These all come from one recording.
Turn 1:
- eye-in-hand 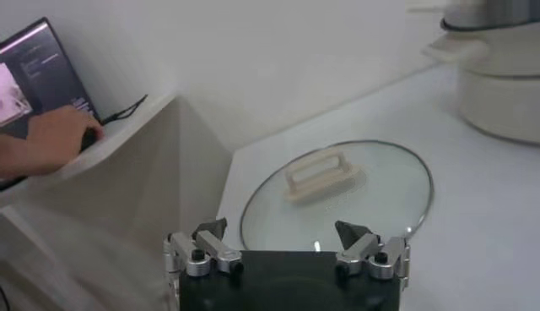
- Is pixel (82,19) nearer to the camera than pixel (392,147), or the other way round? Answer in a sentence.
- The nearer one is pixel (392,147).
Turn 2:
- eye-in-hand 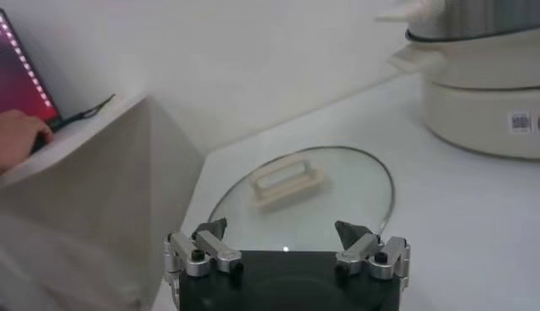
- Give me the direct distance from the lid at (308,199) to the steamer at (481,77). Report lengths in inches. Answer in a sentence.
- It comes to 9.7 inches.
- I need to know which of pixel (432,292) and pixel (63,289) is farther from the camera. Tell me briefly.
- Pixel (63,289), by depth.
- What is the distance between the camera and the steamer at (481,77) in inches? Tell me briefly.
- Close to 11.4 inches.
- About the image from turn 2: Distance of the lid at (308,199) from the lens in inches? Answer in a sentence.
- Its depth is about 15.7 inches.
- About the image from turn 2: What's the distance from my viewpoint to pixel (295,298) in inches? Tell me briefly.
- Maybe 5.0 inches.
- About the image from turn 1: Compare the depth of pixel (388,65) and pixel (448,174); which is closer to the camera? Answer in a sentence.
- The nearer one is pixel (448,174).
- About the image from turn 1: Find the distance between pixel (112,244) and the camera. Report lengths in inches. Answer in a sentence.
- I'd say 35.1 inches.
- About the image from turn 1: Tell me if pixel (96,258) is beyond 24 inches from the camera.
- Yes
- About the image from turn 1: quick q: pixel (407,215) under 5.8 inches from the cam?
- No
